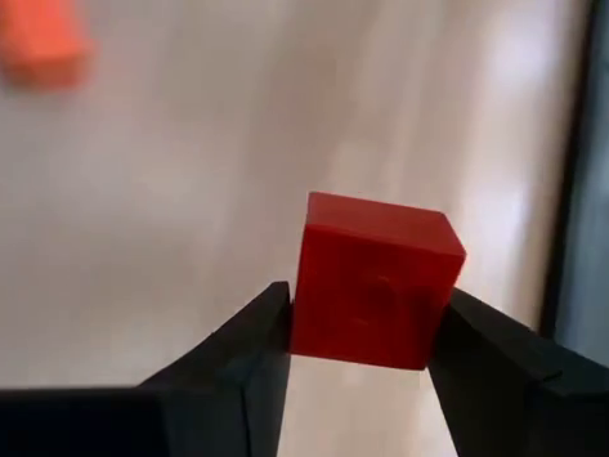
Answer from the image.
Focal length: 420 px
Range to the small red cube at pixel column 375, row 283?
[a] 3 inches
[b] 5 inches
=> a
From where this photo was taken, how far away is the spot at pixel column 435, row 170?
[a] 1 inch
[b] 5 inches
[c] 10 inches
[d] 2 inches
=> c
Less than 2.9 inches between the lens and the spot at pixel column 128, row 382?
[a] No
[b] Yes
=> a
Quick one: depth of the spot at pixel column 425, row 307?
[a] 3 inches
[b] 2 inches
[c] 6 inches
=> a
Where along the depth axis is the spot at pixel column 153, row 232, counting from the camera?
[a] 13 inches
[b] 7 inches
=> b
